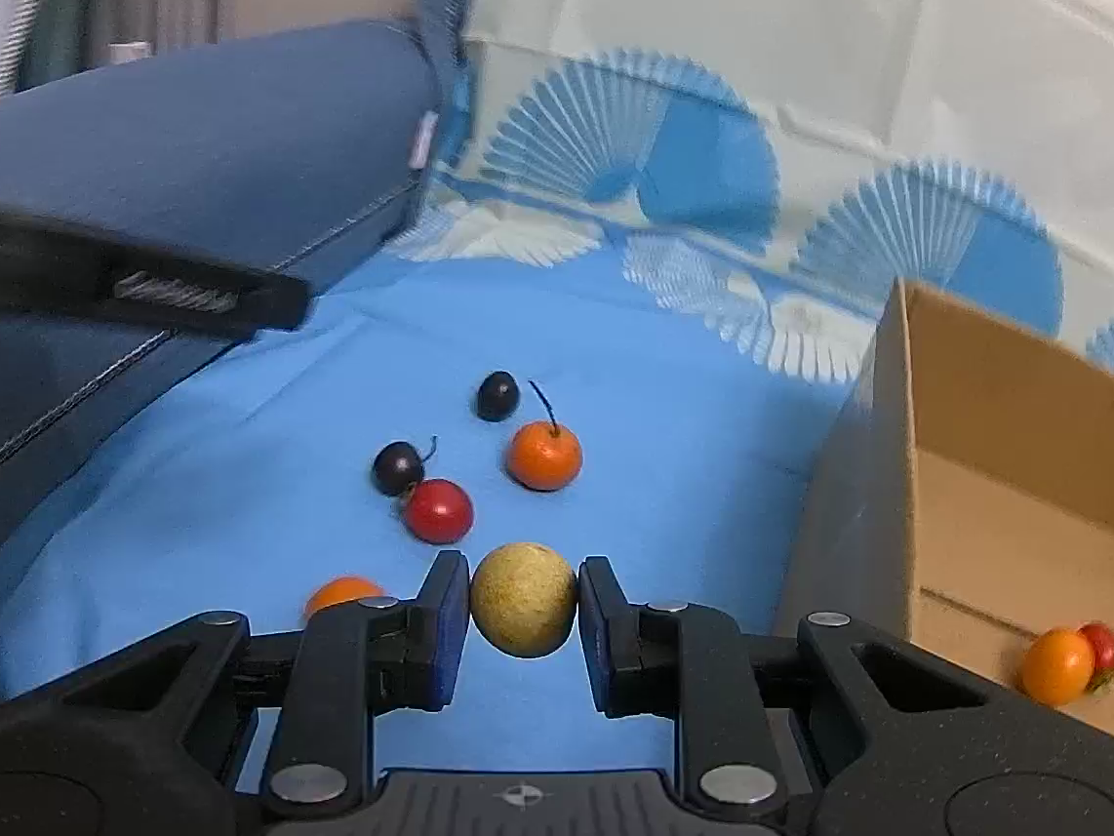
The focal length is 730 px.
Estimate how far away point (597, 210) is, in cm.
66.2
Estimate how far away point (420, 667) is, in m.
0.09
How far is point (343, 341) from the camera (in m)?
0.48
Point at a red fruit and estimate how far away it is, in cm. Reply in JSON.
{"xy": [440, 510], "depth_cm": 34.3}
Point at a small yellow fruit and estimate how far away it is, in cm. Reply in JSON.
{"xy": [523, 598], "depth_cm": 12.5}
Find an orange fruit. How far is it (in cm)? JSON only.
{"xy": [1056, 664], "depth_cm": 26.2}
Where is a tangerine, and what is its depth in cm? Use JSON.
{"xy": [544, 455], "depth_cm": 38.5}
